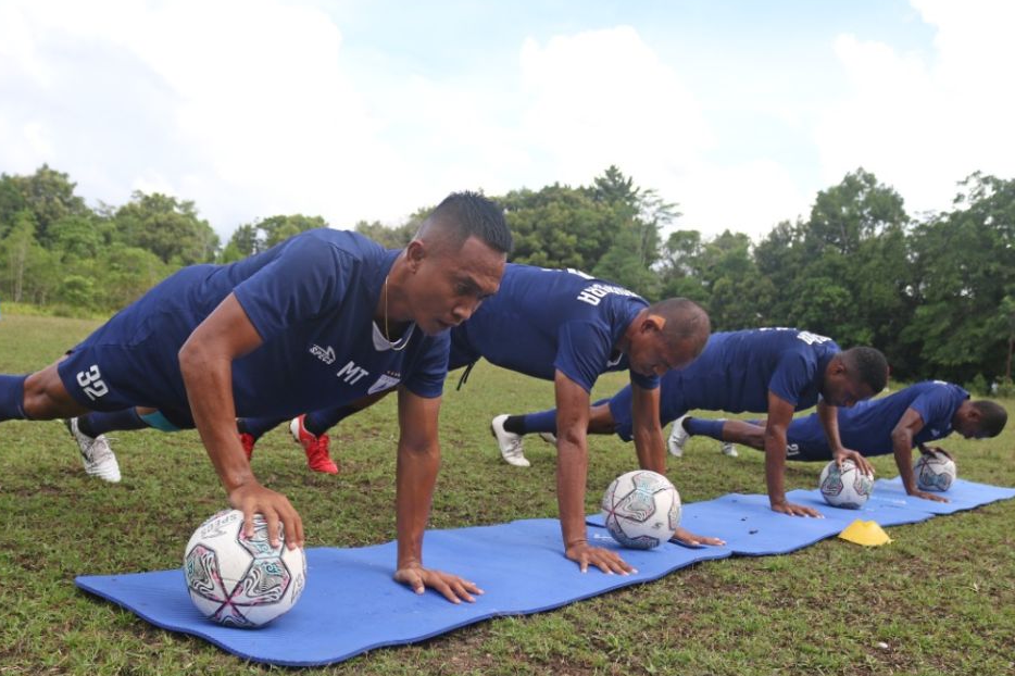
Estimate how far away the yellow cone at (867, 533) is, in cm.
537.9
